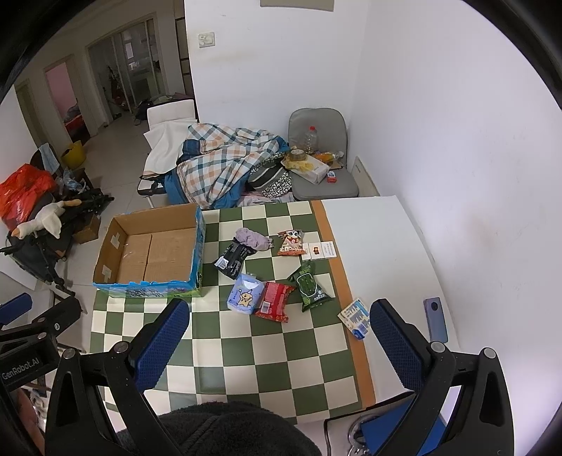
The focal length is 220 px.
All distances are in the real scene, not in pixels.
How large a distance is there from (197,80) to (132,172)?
1.611 meters

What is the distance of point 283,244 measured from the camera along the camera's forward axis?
23.88 inches

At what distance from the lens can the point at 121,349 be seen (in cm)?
6.2

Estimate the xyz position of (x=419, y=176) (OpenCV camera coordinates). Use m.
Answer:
(0.535, -0.235, 0.678)

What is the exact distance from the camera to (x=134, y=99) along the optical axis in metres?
2.884

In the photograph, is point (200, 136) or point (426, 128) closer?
point (426, 128)

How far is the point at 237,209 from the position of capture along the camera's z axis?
0.726 meters

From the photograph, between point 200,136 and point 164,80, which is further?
point 164,80

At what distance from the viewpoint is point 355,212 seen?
0.734m

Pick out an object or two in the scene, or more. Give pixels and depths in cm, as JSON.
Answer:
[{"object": "snack packets", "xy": [273, 302], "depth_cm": 52.2}]

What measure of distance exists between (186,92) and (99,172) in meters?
2.099

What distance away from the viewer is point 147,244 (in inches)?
24.76

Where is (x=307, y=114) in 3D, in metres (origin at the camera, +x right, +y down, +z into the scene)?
(0.173, -0.753, 1.153)

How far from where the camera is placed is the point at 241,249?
0.617 metres

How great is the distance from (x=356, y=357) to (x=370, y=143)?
3.369 feet

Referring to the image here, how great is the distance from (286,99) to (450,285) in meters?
1.242

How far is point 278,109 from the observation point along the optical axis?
1151mm
